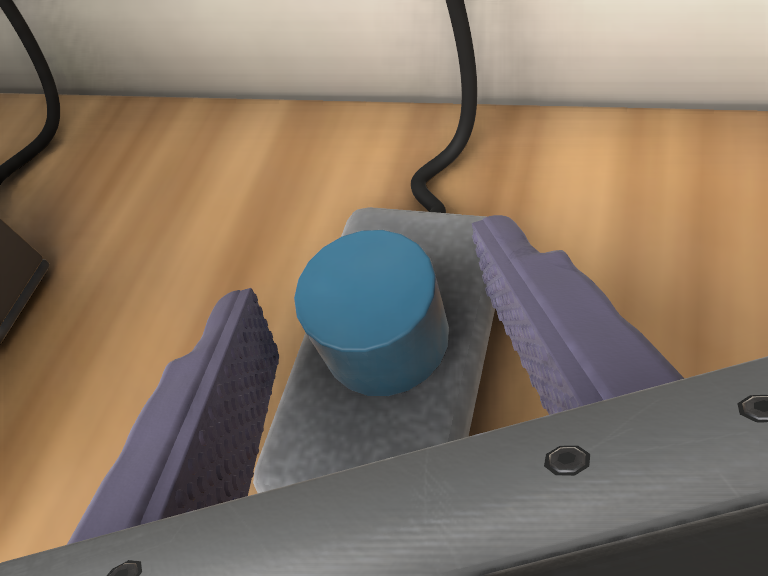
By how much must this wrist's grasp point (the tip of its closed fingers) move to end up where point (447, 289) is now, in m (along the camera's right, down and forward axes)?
(0.024, -0.001, 0.017)

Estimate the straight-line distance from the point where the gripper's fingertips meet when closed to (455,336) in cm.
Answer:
3.0

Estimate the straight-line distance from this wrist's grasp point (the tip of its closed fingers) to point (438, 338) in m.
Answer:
0.024

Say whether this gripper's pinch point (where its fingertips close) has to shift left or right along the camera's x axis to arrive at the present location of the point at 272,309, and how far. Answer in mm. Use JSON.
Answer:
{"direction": "left", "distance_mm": 38}

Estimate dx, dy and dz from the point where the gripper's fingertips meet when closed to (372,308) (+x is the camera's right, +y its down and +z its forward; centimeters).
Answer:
(0.0, 0.4, -1.7)

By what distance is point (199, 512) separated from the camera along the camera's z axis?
0.077 meters

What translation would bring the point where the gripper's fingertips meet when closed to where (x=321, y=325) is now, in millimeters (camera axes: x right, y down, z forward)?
(-13, 9, -16)

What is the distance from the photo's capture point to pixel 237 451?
13.6 centimetres

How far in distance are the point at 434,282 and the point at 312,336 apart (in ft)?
0.117

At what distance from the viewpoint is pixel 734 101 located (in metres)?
0.246

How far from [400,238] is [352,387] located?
0.046 metres

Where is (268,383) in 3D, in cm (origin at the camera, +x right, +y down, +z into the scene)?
(-3.1, 2.6, 17.2)

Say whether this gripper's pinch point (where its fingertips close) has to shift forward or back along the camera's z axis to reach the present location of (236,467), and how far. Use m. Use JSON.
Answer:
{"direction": "back", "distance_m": 0.054}

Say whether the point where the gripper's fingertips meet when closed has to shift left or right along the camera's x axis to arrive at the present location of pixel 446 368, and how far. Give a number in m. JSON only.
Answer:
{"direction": "right", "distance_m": 0.022}

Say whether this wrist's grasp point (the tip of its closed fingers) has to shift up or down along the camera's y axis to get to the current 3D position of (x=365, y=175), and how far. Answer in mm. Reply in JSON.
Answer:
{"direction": "up", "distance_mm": 48}

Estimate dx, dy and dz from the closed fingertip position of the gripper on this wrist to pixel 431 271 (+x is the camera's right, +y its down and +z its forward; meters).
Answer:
(0.016, -0.005, -0.014)

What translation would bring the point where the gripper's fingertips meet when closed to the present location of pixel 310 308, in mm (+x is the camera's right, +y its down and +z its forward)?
(-17, 5, -13)

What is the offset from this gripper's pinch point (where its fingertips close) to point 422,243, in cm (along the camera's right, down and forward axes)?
(1.7, -1.6, 2.9)

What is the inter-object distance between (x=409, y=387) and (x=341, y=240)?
0.155 ft

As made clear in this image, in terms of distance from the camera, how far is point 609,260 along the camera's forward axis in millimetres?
219
